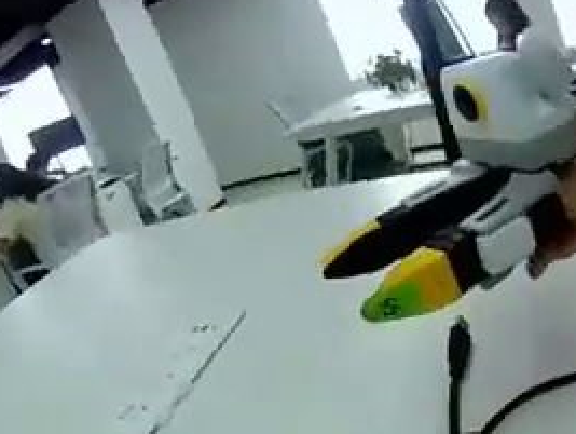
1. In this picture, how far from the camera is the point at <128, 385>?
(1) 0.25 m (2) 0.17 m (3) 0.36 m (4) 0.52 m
(3)
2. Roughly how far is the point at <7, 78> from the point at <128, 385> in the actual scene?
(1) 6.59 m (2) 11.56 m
(1)
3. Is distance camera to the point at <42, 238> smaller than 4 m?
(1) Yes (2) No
(1)
